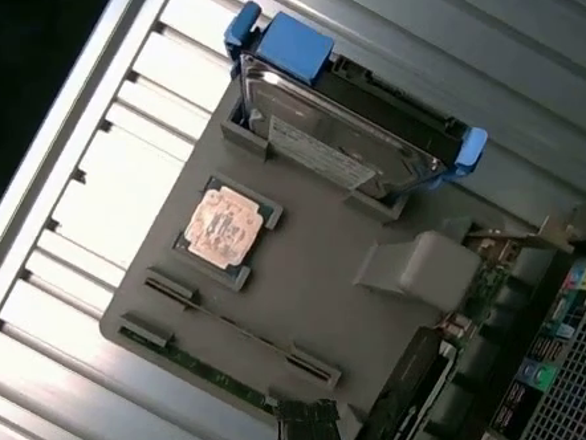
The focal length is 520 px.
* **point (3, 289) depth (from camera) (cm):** 35.5
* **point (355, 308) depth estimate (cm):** 35.9
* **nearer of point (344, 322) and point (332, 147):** point (332, 147)
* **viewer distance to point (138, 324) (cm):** 33.4
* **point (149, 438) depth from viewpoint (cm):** 35.3
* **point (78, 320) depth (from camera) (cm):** 35.7
